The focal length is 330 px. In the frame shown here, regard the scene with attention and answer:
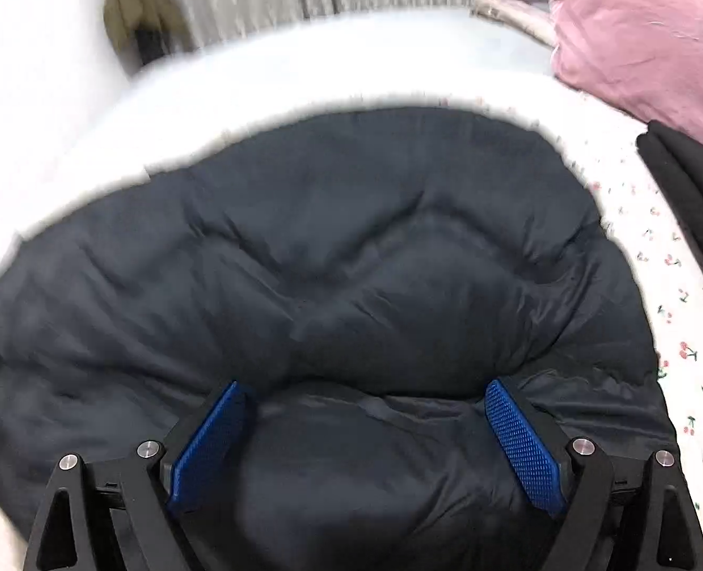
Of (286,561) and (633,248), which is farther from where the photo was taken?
(633,248)

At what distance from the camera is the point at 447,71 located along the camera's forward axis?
0.355m

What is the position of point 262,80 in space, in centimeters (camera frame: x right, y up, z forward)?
(-15.2, 33.9, 45.2)

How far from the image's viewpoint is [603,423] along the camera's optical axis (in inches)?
3.55

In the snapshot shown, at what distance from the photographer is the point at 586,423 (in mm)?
93

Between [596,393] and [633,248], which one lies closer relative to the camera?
[596,393]

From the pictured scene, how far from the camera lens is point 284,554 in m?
0.079

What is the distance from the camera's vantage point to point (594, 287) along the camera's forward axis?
110 mm

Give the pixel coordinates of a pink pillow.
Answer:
(655, 26)

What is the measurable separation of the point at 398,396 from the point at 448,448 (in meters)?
0.030

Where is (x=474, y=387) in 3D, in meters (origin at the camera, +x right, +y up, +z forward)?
(0.048, -0.041, 0.119)

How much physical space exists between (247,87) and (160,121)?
0.184 m

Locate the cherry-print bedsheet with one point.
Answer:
(692, 342)

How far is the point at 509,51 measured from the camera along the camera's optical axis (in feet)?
1.312

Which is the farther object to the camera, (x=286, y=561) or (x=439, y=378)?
(x=439, y=378)

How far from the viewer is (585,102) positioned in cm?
28.4

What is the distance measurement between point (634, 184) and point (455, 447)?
0.264m

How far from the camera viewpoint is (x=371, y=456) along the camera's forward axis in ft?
0.331

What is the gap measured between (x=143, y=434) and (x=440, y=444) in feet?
0.409
